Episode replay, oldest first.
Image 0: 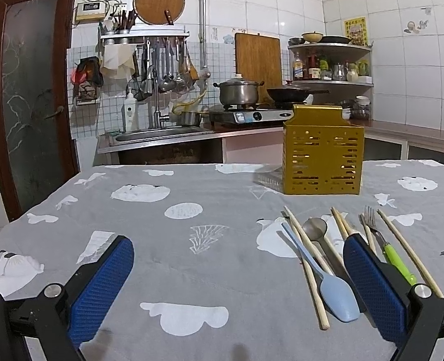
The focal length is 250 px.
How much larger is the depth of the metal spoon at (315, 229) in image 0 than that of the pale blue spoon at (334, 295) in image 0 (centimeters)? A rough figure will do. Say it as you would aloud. twelve centimetres
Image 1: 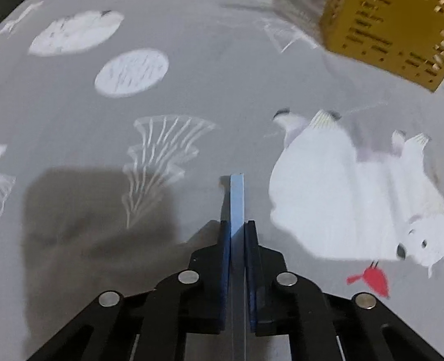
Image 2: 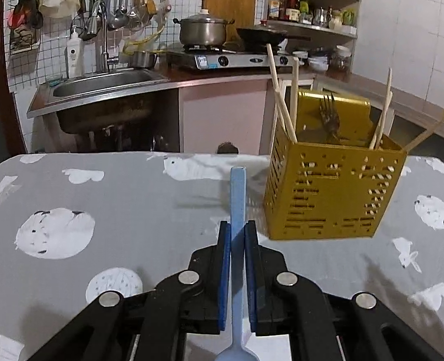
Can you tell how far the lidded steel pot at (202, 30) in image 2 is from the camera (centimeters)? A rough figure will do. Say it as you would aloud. one hundred nine centimetres
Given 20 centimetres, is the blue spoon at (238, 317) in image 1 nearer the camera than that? yes
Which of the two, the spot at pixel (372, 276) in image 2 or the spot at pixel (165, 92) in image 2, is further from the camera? the spot at pixel (165, 92) in image 2
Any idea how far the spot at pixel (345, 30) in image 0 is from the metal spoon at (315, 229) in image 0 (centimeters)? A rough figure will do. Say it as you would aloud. two hundred thirty-nine centimetres
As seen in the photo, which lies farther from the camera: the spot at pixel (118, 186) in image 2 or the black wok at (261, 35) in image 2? the black wok at (261, 35) in image 2
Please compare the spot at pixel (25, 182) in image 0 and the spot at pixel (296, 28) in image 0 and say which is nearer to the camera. the spot at pixel (25, 182) in image 0
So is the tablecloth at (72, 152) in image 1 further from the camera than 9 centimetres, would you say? yes
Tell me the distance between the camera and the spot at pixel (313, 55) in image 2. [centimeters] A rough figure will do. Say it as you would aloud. one hundred seventy-eight centimetres
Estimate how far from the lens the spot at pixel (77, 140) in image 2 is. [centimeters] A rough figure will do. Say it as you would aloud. one hundred thirty-four centimetres
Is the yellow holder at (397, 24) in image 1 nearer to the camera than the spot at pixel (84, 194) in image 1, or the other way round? the spot at pixel (84, 194) in image 1
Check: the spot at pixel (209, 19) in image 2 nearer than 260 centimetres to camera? yes
